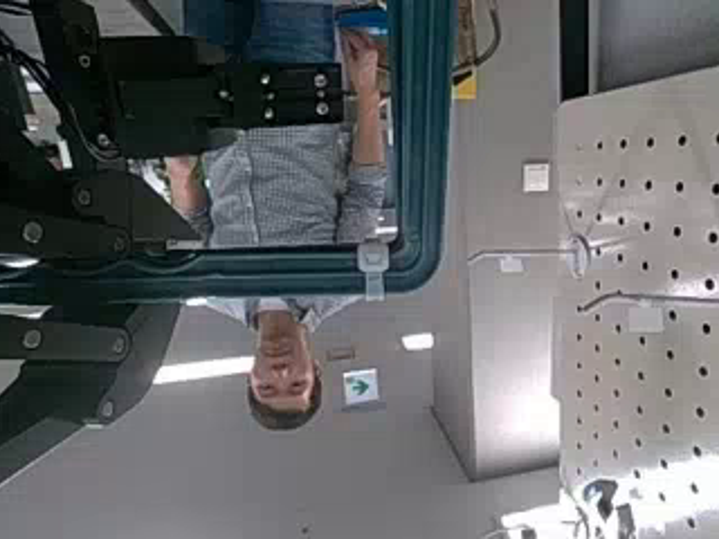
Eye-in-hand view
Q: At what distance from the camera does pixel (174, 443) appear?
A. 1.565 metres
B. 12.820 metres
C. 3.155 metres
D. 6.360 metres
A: C
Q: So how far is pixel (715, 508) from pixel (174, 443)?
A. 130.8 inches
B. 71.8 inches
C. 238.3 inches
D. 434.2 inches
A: A
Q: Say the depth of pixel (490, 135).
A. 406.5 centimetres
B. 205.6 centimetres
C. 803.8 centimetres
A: B
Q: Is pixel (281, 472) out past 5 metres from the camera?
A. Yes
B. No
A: B
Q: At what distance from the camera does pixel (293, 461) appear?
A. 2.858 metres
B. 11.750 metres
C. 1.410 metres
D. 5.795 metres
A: A
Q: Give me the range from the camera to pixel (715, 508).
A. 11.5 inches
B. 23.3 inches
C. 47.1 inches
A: A
